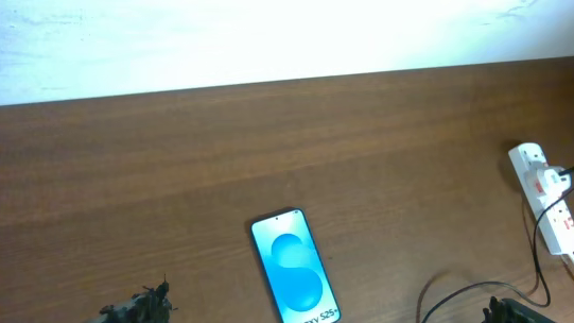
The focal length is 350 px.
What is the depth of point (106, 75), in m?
0.417
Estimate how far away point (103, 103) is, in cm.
44.6
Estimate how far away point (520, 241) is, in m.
0.597
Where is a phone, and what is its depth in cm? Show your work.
Location: (305, 299)
Edge pixels: (268, 283), (321, 264)
Size in the image = √((321 - 268)² + (283 - 264)²) = 56 px
Physical size ≈ 7.3 cm
Distance = focal length · physical size / size in the image = 350 · 7.3 / 56 = 45.6 cm
